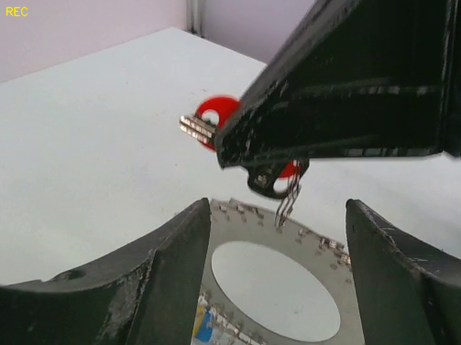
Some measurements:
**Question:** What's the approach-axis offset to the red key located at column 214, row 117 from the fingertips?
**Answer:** 19 mm

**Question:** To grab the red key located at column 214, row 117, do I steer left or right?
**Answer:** left

